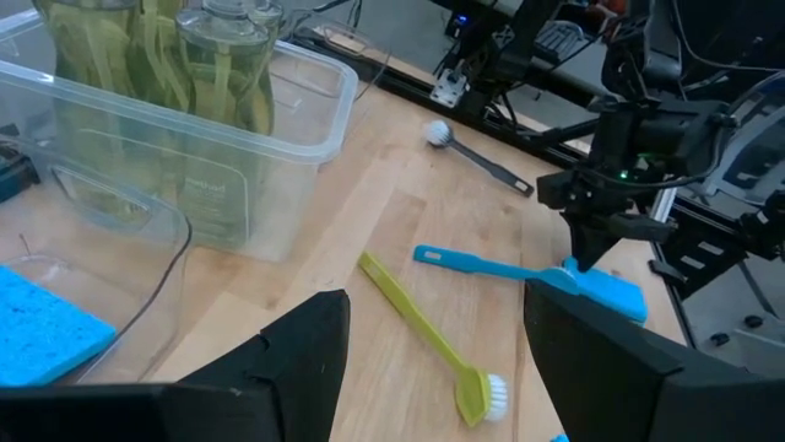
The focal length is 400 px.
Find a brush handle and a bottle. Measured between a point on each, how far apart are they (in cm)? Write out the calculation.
Brush handle: pixel (396, 295), depth ≈ 39.4 cm
Bottle: pixel (225, 43), depth ≈ 26.5 cm
Offset in the image plane ≈ 22.4 cm
Depth offset = 39.4 - 26.5 = 12.9 cm
Straight-line distance = √(offset in the image plane² + depth offset²) = √(22.4² + 12.9²) = 25.8 cm
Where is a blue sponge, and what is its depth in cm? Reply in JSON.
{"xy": [53, 335], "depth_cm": 25.9}
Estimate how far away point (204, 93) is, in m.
0.299
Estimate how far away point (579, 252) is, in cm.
49.2
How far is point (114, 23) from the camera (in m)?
0.281
